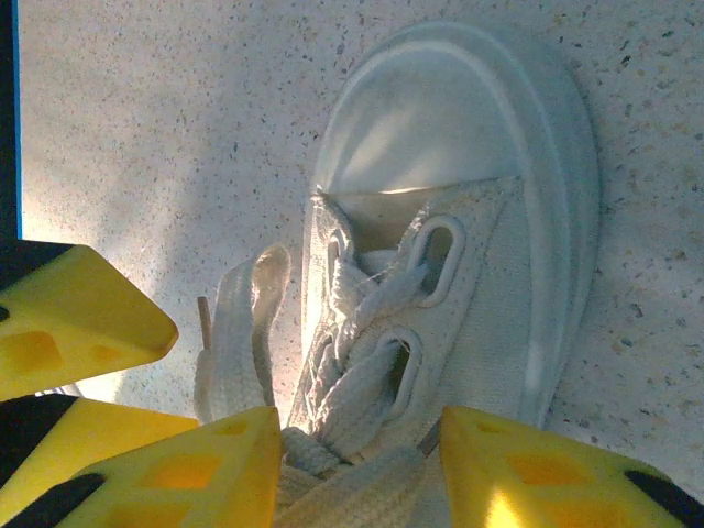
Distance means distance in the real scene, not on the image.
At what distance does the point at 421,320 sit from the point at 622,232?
0.236 feet

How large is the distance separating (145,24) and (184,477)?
316 millimetres

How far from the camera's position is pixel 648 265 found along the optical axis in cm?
12.7

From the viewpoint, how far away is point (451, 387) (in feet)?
0.355

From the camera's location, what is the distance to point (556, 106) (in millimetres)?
105

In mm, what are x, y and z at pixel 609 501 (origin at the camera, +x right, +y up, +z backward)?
(34, -31, -57)

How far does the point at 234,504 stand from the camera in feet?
0.209

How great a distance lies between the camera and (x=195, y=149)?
0.268m

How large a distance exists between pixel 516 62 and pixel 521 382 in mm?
80

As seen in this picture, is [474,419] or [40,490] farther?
[40,490]

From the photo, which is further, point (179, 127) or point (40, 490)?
point (179, 127)

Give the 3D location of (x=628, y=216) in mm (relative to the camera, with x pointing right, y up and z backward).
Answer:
(83, 16, -129)

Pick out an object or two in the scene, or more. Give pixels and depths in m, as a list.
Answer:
- table (144, 144): 0.308 m
- shoe (462, 220): 0.107 m

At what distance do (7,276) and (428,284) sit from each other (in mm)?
104

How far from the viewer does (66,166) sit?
16.05 inches

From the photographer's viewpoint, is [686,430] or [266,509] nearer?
[266,509]

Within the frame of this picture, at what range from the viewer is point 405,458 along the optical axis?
88 millimetres

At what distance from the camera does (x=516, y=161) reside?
103 mm
